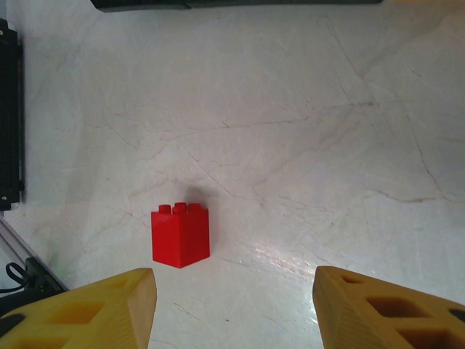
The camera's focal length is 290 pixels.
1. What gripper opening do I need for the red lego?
Best guess: 4.3 cm.
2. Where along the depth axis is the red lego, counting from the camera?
20.1 cm, roughly.
